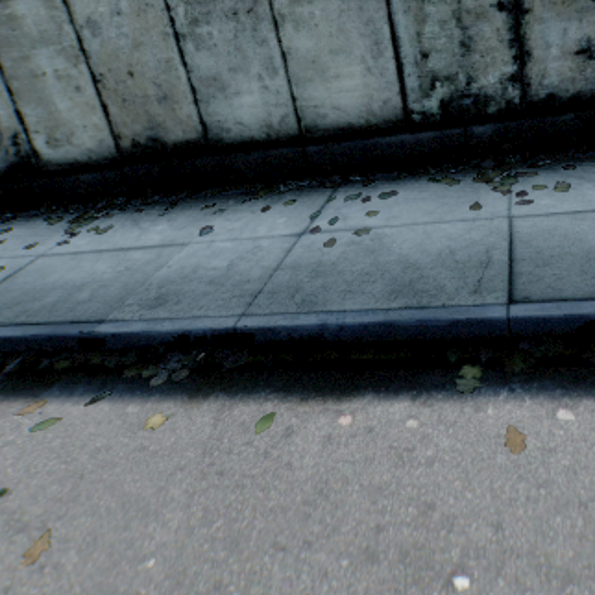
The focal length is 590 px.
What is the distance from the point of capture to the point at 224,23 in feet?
20.2

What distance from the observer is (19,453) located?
402 cm

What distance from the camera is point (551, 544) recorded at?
247 cm

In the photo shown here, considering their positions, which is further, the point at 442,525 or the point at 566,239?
the point at 566,239

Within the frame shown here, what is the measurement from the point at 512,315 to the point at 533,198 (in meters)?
1.83

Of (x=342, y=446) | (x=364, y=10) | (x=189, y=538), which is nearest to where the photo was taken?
(x=189, y=538)

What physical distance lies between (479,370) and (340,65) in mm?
3851

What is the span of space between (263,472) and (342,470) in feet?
1.40

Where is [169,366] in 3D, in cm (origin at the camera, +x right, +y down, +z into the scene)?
(-86, 44, 443)

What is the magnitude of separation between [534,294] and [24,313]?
413cm

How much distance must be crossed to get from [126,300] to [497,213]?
315 cm

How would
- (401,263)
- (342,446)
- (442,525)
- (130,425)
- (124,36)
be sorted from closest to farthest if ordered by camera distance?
(442,525) → (342,446) → (130,425) → (401,263) → (124,36)

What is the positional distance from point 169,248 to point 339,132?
2190 millimetres

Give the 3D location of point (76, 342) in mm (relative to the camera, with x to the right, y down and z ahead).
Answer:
(-1631, 292, 4865)

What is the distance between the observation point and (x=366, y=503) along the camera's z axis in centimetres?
292

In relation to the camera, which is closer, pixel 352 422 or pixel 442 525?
pixel 442 525

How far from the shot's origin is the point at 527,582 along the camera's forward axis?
2379 millimetres

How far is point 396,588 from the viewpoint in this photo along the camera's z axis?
99.7 inches

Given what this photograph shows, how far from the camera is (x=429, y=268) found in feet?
14.0

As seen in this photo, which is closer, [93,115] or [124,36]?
[124,36]

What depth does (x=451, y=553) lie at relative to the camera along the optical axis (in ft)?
8.46

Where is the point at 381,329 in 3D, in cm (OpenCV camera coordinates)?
(56, 19, 389)

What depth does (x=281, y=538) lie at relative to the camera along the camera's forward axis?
290 centimetres
